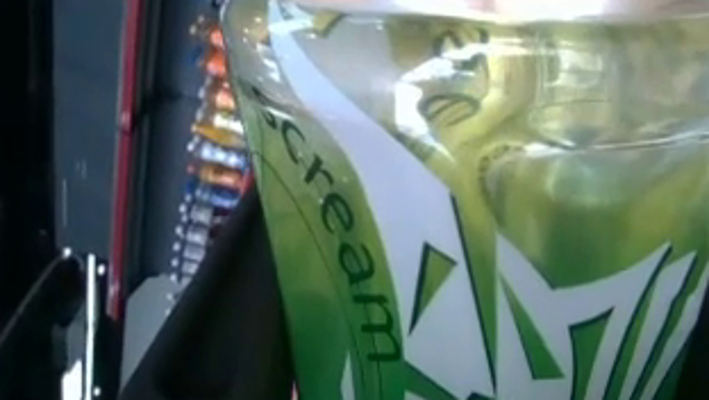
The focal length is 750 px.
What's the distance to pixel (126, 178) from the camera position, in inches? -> 83.3 in
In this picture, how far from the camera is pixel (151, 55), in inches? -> 78.5 in
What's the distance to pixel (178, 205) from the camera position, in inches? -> 87.4 in
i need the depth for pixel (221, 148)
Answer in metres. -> 2.033 m
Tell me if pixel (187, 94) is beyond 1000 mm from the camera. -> yes
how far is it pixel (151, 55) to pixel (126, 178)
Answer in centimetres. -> 35.4 cm
